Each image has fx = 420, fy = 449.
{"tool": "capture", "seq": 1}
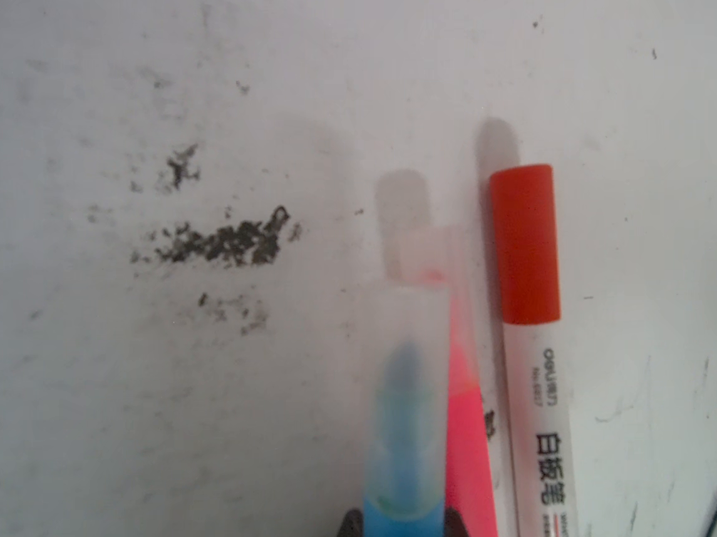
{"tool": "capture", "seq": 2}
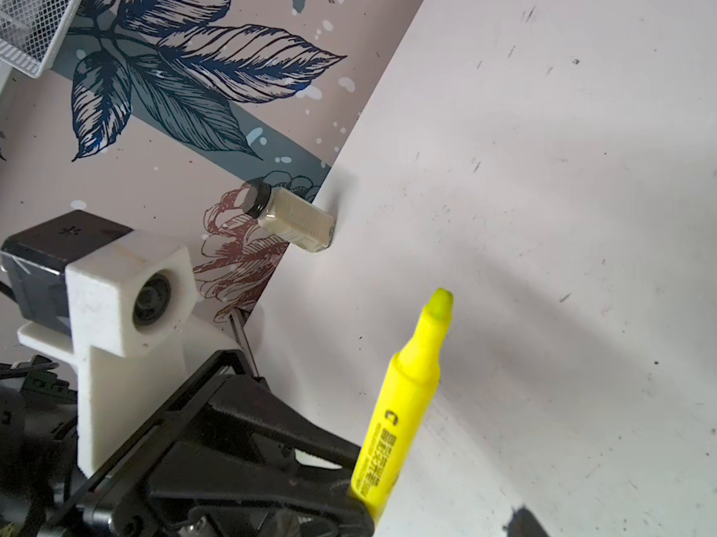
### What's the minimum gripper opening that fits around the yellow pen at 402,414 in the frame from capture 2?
14 mm.

